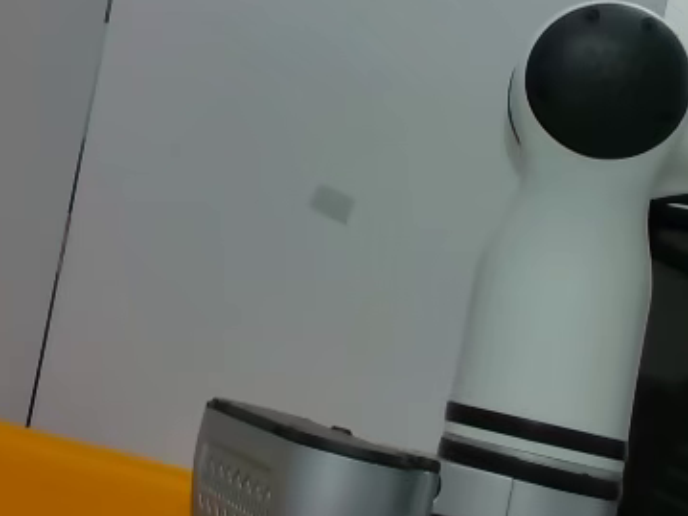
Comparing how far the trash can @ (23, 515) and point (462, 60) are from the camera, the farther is point (462, 60).
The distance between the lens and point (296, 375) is 0.870m.
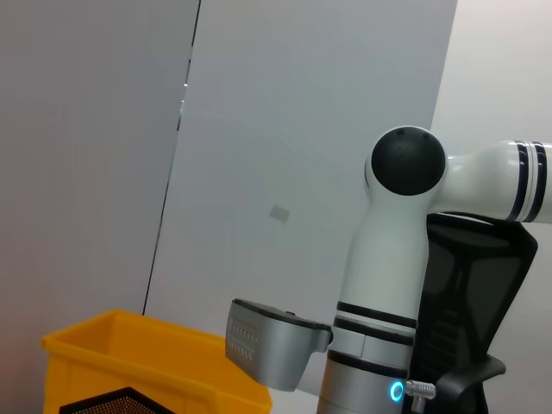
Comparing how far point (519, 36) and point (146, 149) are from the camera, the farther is point (519, 36).
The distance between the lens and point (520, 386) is 2.452m.
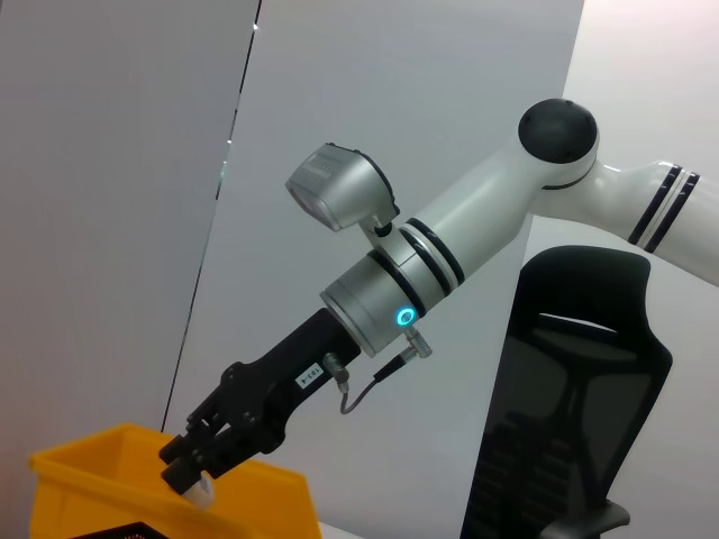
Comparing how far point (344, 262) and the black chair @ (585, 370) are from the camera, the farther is the black chair @ (585, 370).
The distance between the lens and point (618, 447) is 1.594m.
